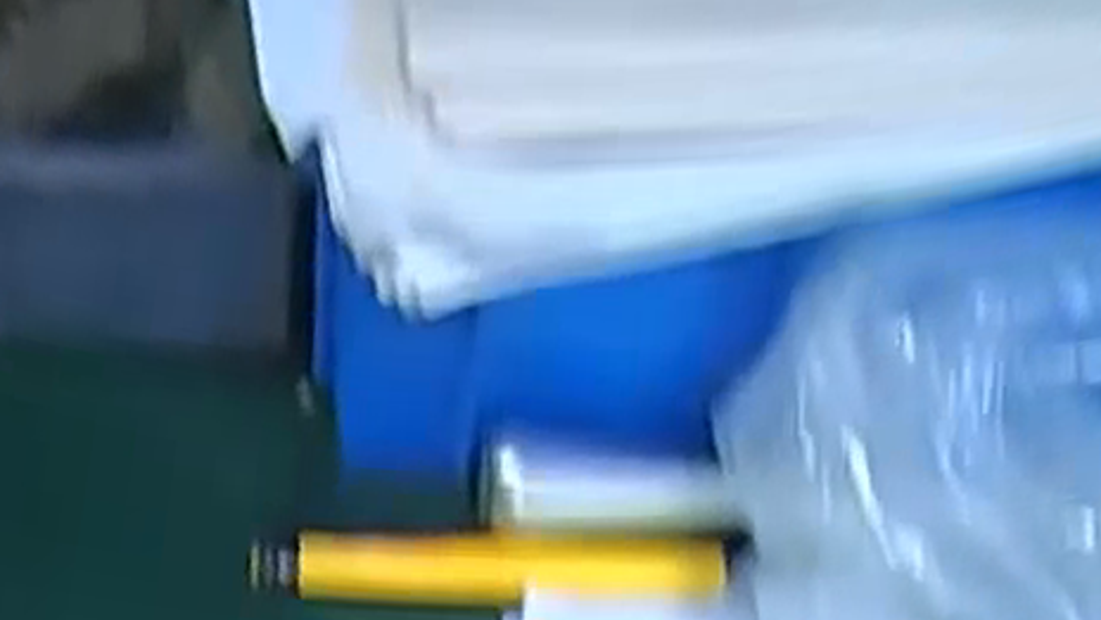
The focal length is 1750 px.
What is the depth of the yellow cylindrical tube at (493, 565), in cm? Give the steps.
Opposite edges: (248, 568), (734, 568)
True size ≈ 9.2 cm
Size in the image = 734 - 248 = 486 px
Depth = focal length × true size / size in the image = 1750 × 9.2 / 486 = 33.1 cm
